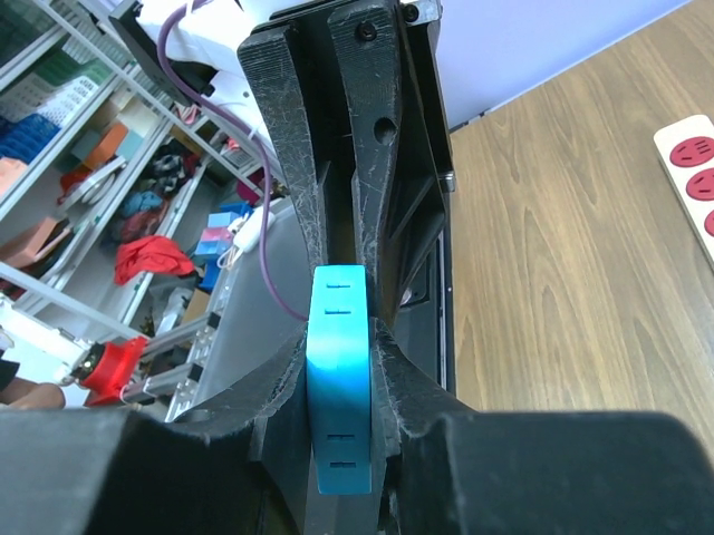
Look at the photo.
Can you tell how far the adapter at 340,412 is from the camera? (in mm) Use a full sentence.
The adapter at 340,412 appears at a camera distance of 113 mm.
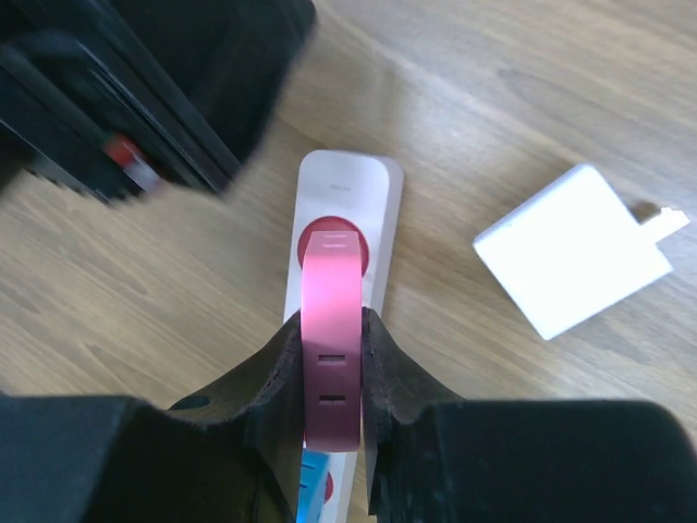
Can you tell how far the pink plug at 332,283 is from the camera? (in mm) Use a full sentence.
The pink plug at 332,283 appears at a camera distance of 119 mm.
